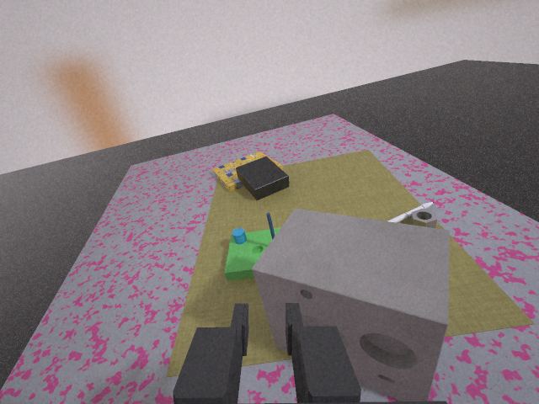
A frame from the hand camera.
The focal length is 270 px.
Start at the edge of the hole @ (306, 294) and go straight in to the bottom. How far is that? Approx. 0.3 cm
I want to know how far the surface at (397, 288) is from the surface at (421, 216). Approx. 22.5 cm
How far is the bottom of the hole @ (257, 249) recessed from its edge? Approx. 0.5 cm
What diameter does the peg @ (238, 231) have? Approx. 1.6 cm
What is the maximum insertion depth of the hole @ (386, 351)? Approx. 0.9 cm
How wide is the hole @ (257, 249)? Approx. 1.4 cm
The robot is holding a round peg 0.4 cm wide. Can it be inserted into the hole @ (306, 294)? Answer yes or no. Yes
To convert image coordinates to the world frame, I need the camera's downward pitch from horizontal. Approx. 32°
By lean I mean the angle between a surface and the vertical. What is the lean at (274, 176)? Approx. 79°
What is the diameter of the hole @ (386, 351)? Approx. 3.4 cm
